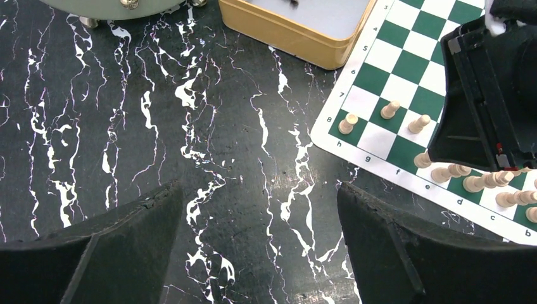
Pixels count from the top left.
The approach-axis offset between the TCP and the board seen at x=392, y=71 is 22.3 cm.
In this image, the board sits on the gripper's right.
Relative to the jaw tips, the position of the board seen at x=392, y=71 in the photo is higher.
